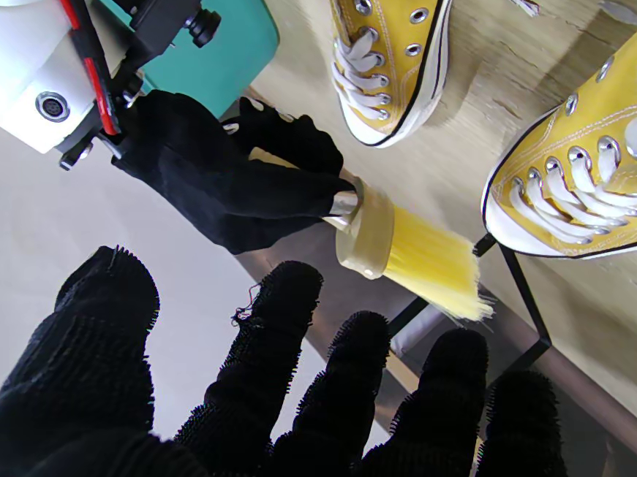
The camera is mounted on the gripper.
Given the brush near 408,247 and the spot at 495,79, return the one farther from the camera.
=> The spot at 495,79
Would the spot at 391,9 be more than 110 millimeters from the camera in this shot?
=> Yes
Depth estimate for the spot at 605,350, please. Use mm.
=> About 372 millimeters
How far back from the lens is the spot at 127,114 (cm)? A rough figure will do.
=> About 19 centimeters
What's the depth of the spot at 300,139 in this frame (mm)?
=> About 229 millimeters
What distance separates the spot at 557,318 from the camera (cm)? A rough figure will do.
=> About 40 centimeters
